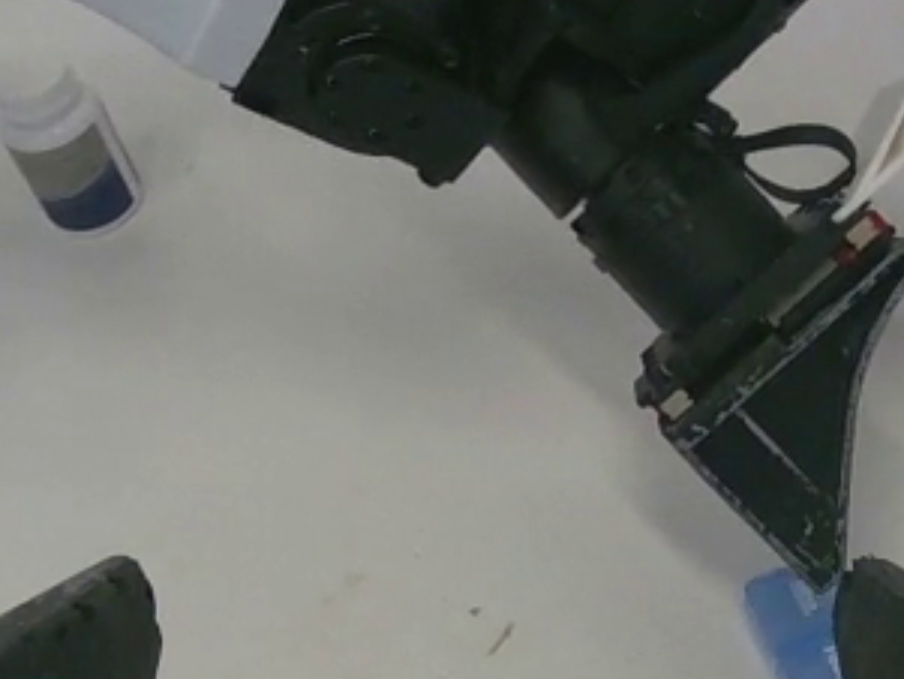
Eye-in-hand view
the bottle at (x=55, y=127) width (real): 4.8 centimetres.
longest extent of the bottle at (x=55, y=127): 9.0 centimetres.
